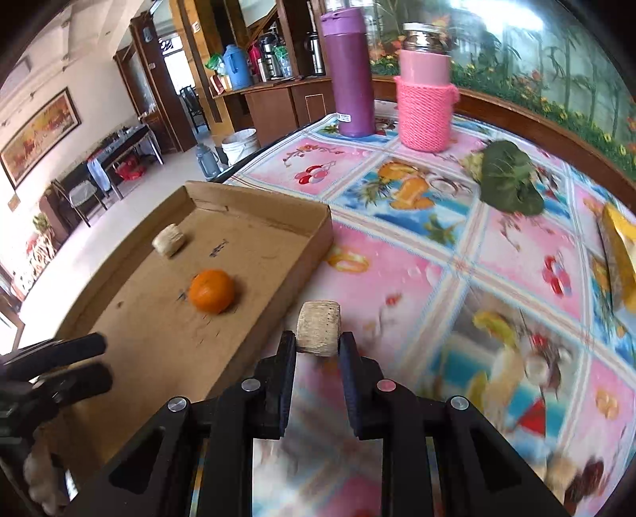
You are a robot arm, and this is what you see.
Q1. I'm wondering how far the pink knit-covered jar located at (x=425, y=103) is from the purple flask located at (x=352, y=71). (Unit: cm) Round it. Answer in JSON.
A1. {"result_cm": 12}

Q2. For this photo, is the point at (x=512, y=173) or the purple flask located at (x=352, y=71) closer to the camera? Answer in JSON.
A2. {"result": "point at (x=512, y=173)"}

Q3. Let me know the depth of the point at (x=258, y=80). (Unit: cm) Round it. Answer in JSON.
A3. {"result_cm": 127}

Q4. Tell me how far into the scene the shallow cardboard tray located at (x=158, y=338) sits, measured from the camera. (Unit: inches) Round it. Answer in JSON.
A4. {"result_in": 7}

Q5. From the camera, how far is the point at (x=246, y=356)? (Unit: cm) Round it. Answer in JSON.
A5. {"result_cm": 13}

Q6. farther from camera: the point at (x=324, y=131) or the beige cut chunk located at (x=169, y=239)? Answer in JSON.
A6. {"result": "point at (x=324, y=131)"}

